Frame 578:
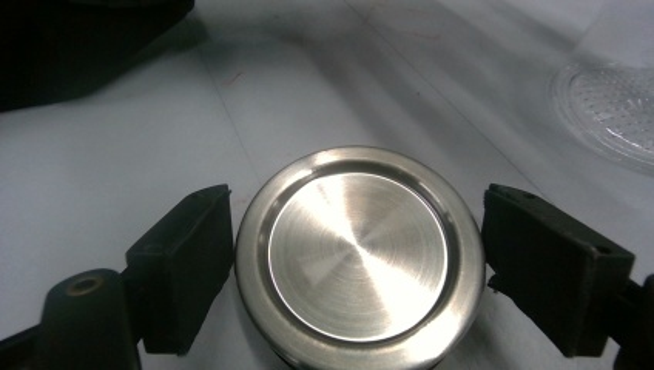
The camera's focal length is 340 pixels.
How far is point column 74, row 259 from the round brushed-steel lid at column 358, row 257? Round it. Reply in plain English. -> It comes to 11 centimeters.
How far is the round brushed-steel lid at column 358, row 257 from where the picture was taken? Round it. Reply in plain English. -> Its depth is about 8 centimeters.
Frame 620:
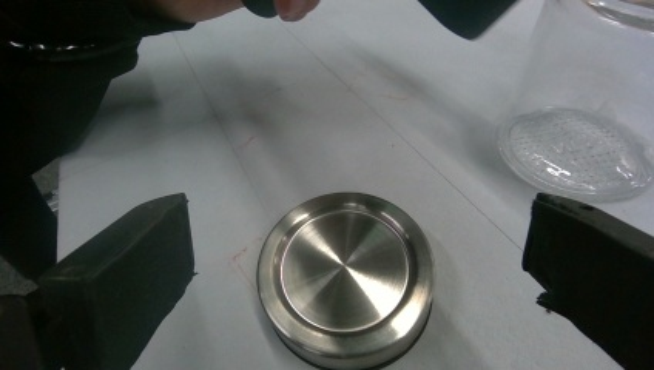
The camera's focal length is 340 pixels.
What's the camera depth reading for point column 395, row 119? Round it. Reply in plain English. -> Maybe 21 centimeters.
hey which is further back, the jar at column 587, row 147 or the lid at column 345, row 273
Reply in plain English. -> The more distant is the jar.
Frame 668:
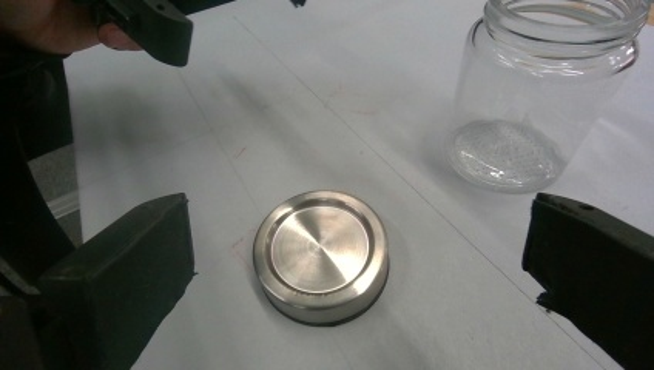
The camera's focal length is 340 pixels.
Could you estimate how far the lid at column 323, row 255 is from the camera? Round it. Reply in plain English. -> Close to 17 centimeters.
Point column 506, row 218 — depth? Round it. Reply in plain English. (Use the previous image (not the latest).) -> That's 16 centimeters.
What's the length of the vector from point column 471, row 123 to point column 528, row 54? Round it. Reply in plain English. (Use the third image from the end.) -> Straight line: 6 centimeters.
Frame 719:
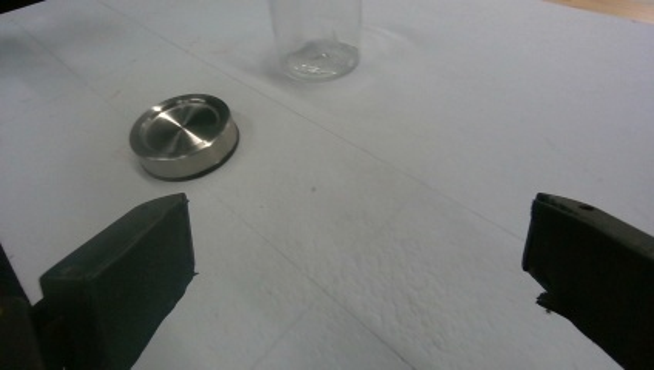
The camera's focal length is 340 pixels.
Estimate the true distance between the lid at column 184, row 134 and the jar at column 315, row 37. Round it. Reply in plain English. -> It's about 13 centimeters.
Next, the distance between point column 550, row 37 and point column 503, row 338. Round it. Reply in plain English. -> Somewhere around 29 centimeters.
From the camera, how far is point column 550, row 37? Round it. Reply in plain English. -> About 31 centimeters from the camera.
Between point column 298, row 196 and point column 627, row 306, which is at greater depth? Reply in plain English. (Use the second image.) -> Point column 298, row 196 is further away.
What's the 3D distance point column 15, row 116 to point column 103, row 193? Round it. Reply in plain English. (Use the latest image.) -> Around 14 centimeters.
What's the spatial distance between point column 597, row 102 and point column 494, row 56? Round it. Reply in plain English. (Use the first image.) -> That's roughly 5 centimeters.
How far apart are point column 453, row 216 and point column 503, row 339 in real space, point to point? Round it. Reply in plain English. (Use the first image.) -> Looks like 4 centimeters.
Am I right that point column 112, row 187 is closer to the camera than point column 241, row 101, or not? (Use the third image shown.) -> Yep.
